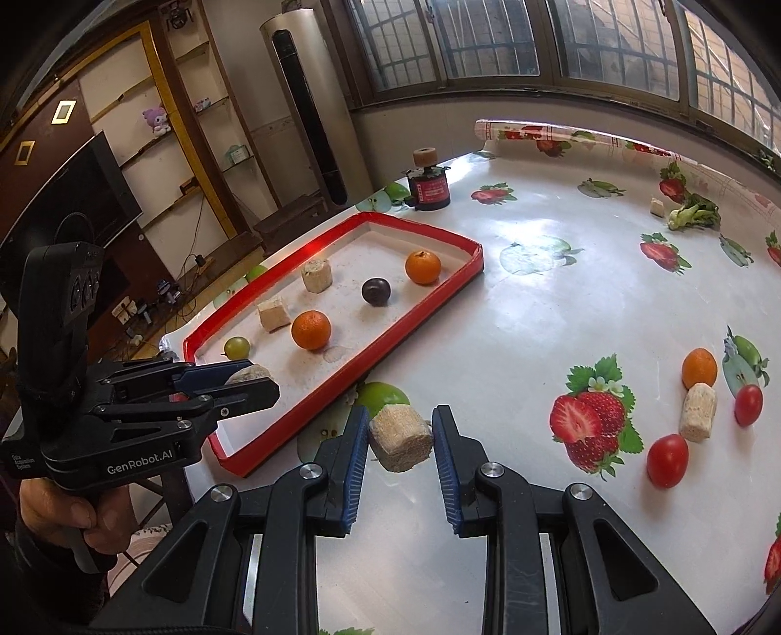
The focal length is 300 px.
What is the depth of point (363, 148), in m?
1.918
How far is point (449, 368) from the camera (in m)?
0.228
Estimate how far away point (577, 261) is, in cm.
27.4
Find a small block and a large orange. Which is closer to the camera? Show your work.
Small block: at (272, 311), depth ≈ 29.4 cm
Large orange: at (310, 329), depth ≈ 25.4 cm
Compare the depths: 25.4 < 29.4
Closer: large orange
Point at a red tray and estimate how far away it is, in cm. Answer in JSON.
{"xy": [239, 461], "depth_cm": 18.3}
